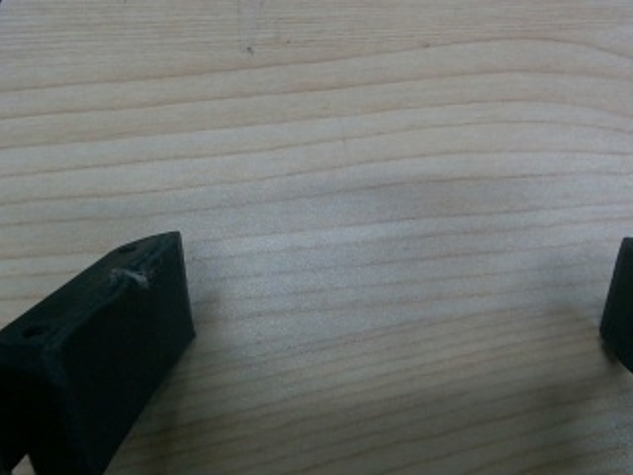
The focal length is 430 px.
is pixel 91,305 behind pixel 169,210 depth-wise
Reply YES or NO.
NO
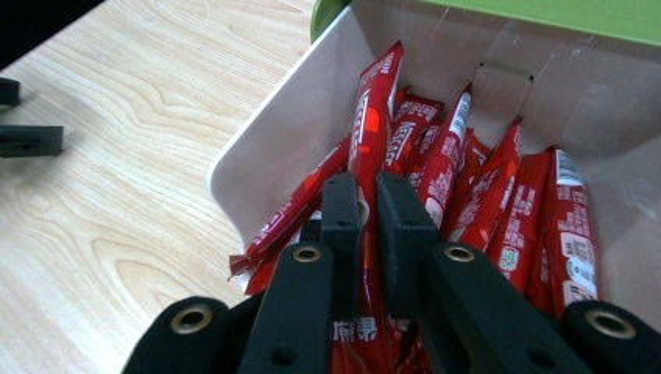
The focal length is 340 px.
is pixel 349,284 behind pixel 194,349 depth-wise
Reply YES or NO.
YES
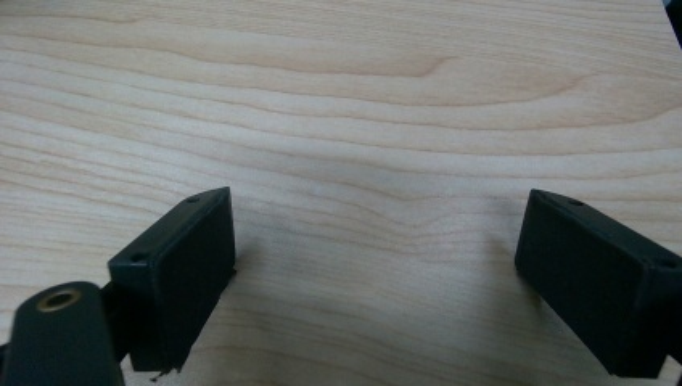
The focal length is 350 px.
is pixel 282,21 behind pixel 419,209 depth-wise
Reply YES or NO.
YES
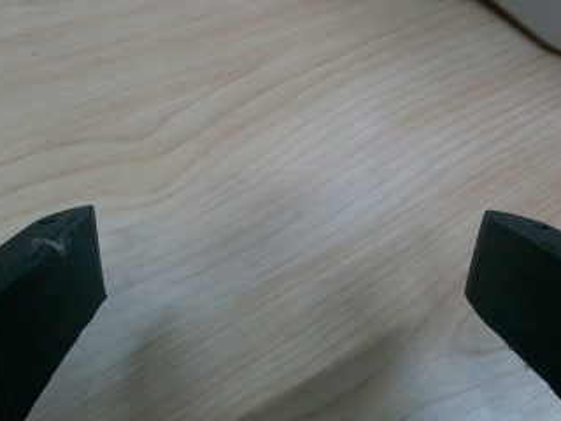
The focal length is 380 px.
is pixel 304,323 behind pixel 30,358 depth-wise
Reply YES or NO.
YES
